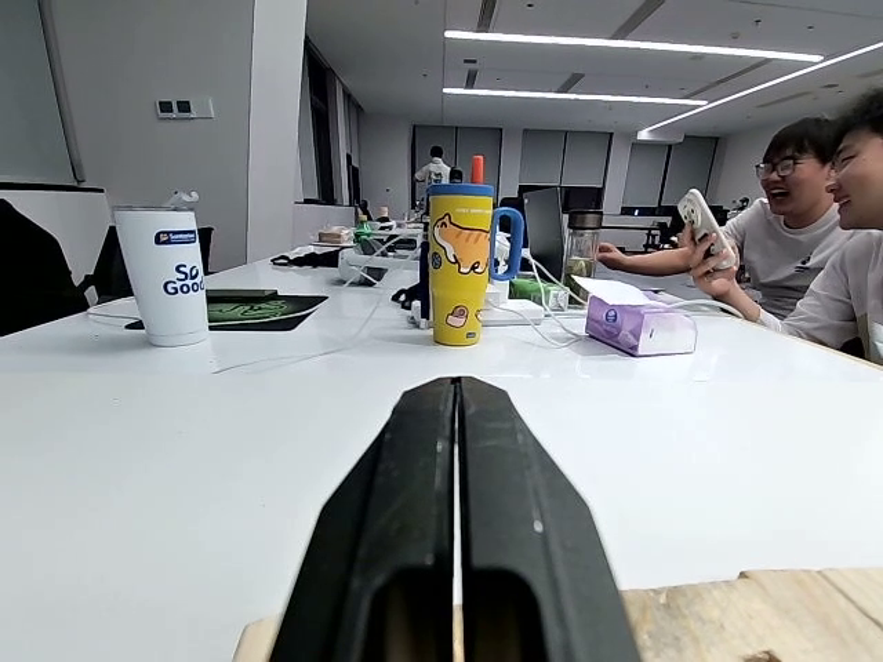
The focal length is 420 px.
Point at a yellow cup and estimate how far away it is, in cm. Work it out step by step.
Pixel: (464, 221)
Edge pixels: (475, 185), (475, 342)
Size in the image = 342 - 185 = 157 px
Physical size: about 20.0 cm
Distance from the camera = focal length * physical size / size in the image = 420 * 20.0 / 157 = 53.5 cm
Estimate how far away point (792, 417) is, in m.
0.381
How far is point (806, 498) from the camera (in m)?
0.268
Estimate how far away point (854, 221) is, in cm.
81.3
